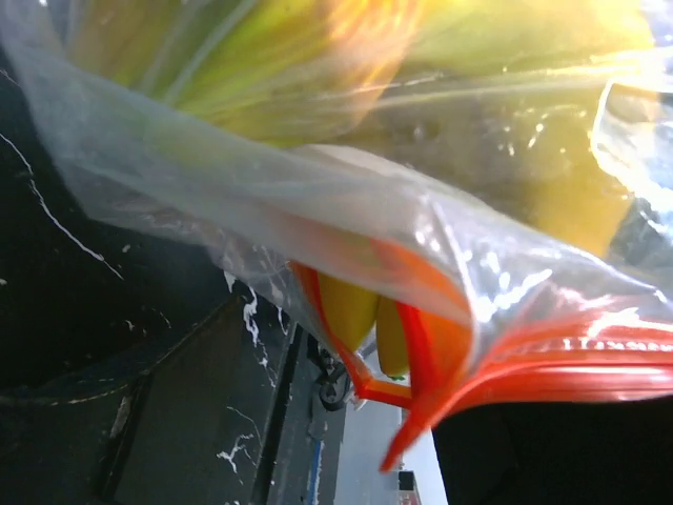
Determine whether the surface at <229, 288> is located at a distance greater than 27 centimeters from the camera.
Nope
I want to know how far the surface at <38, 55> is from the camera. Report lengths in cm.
10.4 centimeters
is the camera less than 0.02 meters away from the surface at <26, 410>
Nope
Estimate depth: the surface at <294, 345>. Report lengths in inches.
11.3 inches
